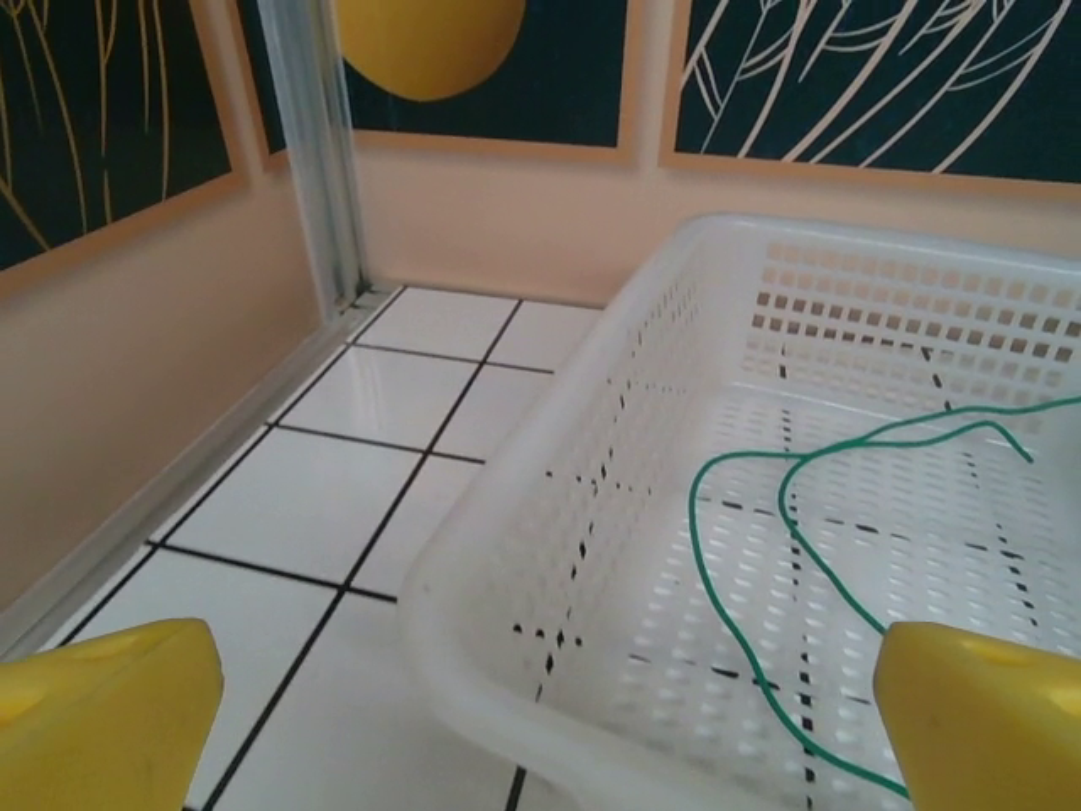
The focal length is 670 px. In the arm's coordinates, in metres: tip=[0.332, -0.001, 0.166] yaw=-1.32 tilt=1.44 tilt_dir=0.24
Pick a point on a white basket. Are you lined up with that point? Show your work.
White basket: pixel (509, 560)
Where the gripper would land if it went straight down: below the image
Gap right in the image: about -0.008 m
Gap up in the image: about 0.084 m
Image right, in the arm's axes = (cos(yaw), sin(yaw)) = (cos(-1.32), sin(-1.32)) = (0.248, -0.969)
Image up, in the arm's axes = (-sin(yaw), cos(yaw)) = (0.969, 0.248)
Move = gap right * image right + gap up * image up = -0.008 * (0.248, -0.969) + 0.084 * (0.969, 0.248) = (0.079, 0.029) m
Goal = tip + move = (0.332, -0.001) + (0.079, 0.029) = (0.411, 0.028) m
Length of the move = sqrt(0.079^2 + 0.029^2) = 0.084 m
Lined up (within 0.02 m)? 0.084 >= 0.02, so no
